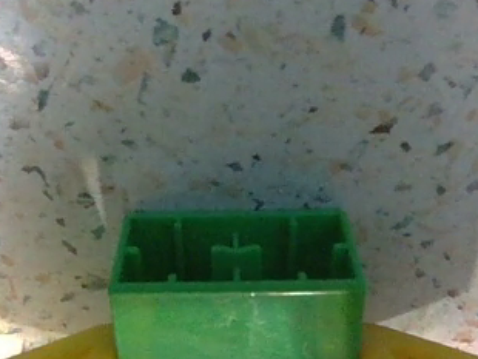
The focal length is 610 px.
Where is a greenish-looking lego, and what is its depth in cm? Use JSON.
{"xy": [238, 305], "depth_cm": 7.4}
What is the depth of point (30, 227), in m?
0.09
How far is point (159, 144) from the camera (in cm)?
8.0
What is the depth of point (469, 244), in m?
0.09
